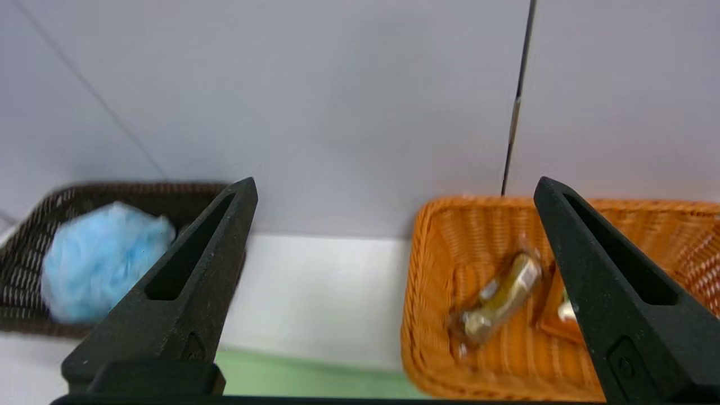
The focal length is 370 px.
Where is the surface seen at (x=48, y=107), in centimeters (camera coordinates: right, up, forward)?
(-34.9, 10.9, 40.1)

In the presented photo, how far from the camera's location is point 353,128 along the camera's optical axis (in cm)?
34.7

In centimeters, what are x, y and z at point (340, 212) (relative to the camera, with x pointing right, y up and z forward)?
(-2.8, -0.9, 45.3)

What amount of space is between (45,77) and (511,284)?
51.0 cm

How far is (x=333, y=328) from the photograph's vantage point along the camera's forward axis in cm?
41.3

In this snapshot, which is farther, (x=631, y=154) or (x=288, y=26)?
(x=631, y=154)

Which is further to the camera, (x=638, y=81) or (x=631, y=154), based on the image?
(x=631, y=154)

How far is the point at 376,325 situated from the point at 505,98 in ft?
0.878

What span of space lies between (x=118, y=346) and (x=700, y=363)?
9.9 centimetres

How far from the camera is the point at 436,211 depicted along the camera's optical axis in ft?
1.258

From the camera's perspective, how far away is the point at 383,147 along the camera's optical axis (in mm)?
358

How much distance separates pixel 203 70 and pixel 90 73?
126 mm

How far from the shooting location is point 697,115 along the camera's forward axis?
0.278m

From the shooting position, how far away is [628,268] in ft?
0.278

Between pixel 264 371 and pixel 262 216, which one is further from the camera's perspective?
pixel 262 216

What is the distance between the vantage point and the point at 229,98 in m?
0.345

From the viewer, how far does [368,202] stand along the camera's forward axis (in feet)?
1.401

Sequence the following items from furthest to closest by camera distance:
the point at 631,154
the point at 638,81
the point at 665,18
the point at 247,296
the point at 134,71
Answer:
the point at 247,296
the point at 134,71
the point at 631,154
the point at 638,81
the point at 665,18

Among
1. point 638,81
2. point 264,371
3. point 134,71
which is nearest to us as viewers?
point 638,81

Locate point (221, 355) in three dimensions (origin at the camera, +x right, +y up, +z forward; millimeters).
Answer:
(-160, -170, 411)

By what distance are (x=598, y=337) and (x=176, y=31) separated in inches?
13.68

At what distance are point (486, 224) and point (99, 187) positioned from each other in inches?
19.43

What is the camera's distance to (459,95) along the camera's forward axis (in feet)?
0.986
